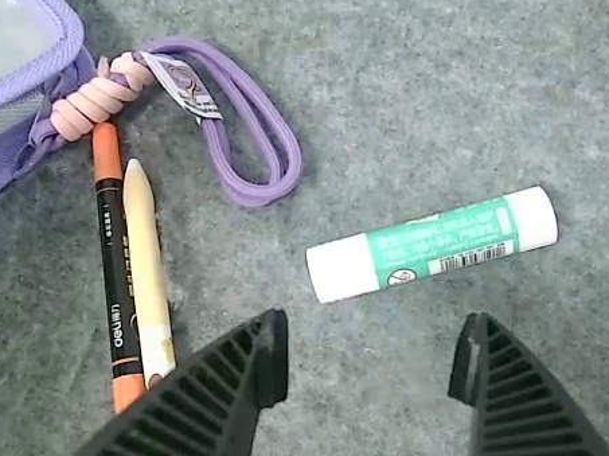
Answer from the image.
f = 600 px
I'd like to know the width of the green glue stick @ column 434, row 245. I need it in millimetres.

About 19 mm across.

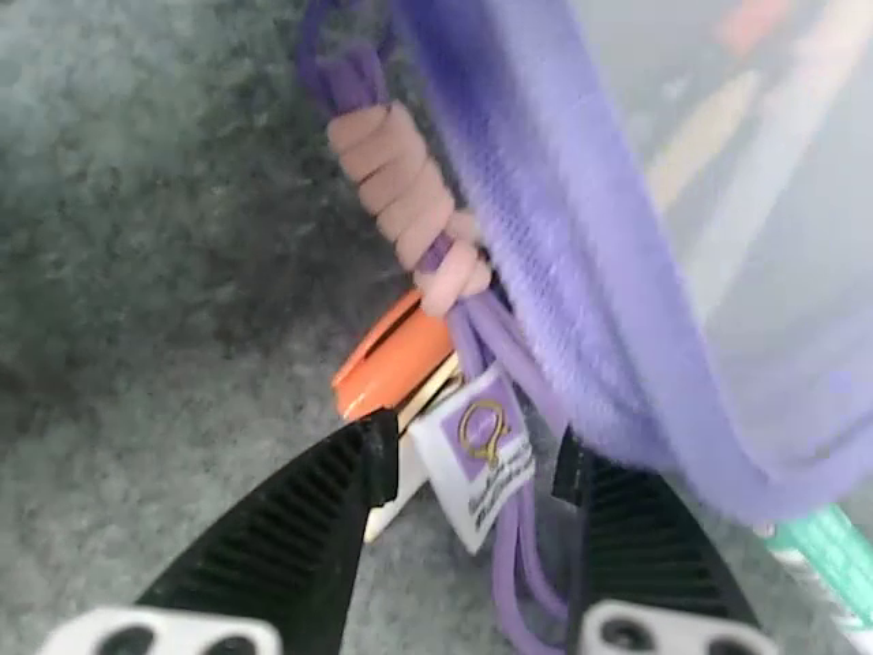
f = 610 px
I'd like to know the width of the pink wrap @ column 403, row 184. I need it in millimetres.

About 16 mm across.

